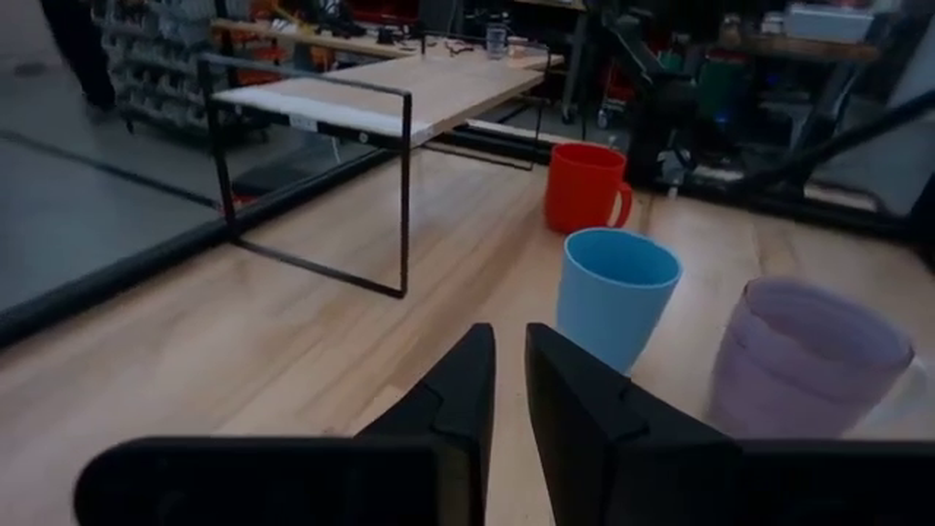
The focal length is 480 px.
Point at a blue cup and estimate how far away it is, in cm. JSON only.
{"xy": [599, 314], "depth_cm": 30.2}
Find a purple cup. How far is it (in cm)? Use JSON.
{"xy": [815, 357], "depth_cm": 24.8}
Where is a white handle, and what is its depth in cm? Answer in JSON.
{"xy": [903, 403], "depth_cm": 36.2}
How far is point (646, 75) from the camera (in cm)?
65.0
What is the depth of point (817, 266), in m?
0.544
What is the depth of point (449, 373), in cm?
7.8
